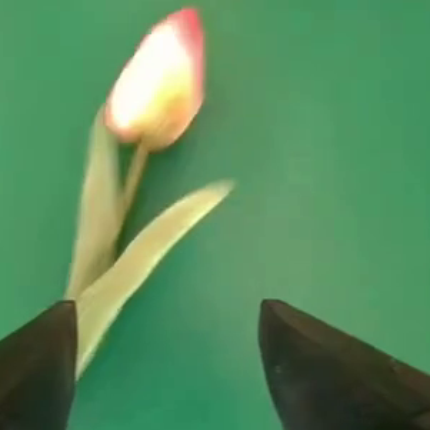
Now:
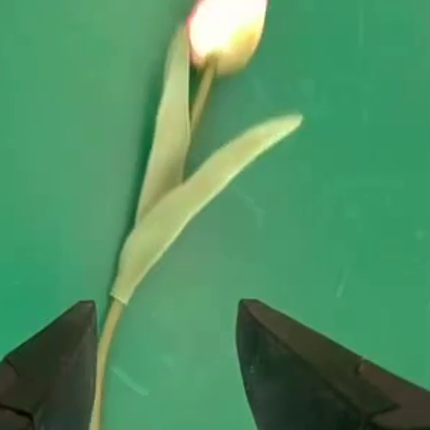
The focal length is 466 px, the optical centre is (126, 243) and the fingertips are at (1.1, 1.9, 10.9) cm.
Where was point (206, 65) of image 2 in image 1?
[137, 140]
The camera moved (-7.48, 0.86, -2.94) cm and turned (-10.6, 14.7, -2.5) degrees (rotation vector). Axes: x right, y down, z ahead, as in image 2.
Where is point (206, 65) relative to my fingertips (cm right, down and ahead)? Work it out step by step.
In image 1: (137, 140)
Lens distortion: small
Corrected for the turn = (137, 140) rotated by (10.6, -14.7, 2.5) degrees = (19, 38)
Disparity in x = 19 - 206 = -187 px
Pixels from centre = 19 - 126 = -107 px
Depth = (focal length * move right - pixels from centre * move ahead) / disparity = (466 * (-7.48) - (-107) * (-2.94)) / (-187) = (-3485.68 - 314.58) / (-187) = -3800.26 / (-187) = 20.3 cm
Right of the camera = (x - centre x) * depth / focal length = (206 - 126) * 20.3 / 466 = 3.5 cm
Down from the camera = (y - centre y) * depth / focal length = (65 - 243) * 20.3 / 466 = -7.8 cm
From the fingertips = (right, down, depth) - fingertips = (3.5, -7.8, 20.3) - (1.1, 1.9, 10.9) = (2.4, -9.7, 9.4) cm
Is that point where the fingertips would close? no
